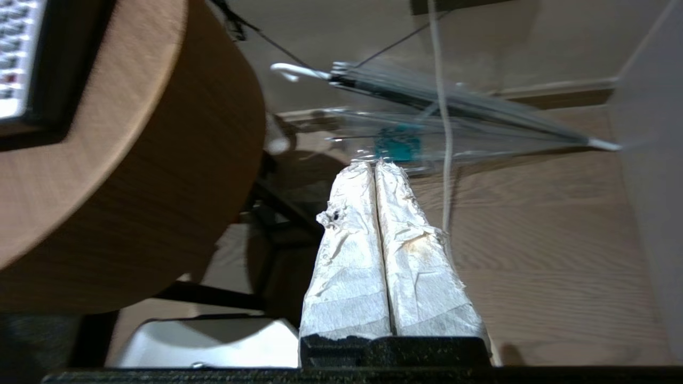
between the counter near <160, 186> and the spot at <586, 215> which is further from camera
the spot at <586, 215>
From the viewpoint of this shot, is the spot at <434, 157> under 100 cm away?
yes
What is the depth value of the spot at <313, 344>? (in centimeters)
around 7.0 cm
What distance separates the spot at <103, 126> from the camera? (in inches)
around 10.2 in
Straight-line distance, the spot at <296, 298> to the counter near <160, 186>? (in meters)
around 0.566 m
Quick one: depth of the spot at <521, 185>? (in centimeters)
around 73.3 cm
